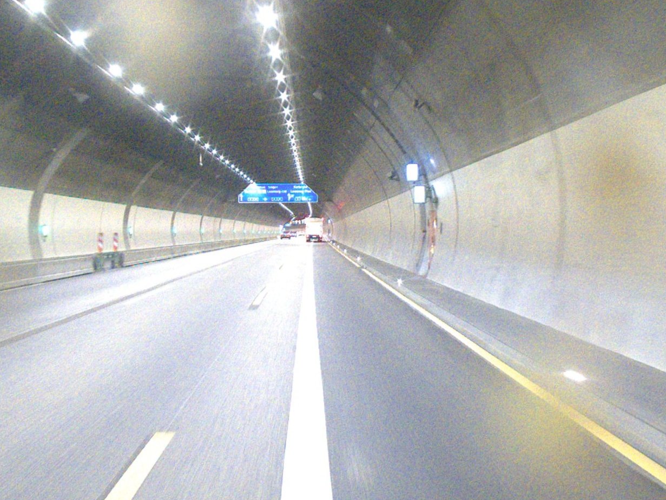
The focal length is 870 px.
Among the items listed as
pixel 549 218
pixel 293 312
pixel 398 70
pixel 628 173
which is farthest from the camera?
pixel 398 70

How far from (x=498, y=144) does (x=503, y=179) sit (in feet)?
2.28

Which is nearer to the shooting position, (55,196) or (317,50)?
(317,50)

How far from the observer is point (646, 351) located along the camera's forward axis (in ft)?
32.4

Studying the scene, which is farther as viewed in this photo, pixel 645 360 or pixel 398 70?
pixel 398 70

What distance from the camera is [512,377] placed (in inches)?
376

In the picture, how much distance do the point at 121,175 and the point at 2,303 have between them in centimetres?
3694

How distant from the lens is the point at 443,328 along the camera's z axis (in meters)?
14.5

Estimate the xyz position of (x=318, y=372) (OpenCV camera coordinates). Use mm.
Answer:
(-153, 1287, 9633)

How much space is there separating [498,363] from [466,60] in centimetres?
798

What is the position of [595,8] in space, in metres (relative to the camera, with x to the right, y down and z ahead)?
(3.18, -2.78, 10.50)

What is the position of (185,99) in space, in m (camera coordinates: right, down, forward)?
(-7.59, -7.37, 44.69)

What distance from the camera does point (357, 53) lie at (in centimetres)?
2448

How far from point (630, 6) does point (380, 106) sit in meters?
19.3

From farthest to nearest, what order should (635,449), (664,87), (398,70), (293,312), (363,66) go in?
(363,66), (398,70), (293,312), (664,87), (635,449)

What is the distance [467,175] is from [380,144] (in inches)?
551

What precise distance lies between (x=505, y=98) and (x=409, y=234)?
787 inches

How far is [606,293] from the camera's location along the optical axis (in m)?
11.6

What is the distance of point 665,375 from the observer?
8913mm

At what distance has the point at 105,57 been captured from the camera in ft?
105

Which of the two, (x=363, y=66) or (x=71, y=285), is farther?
(x=363, y=66)

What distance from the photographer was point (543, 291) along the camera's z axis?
48.0ft

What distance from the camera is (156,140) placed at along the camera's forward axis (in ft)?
173
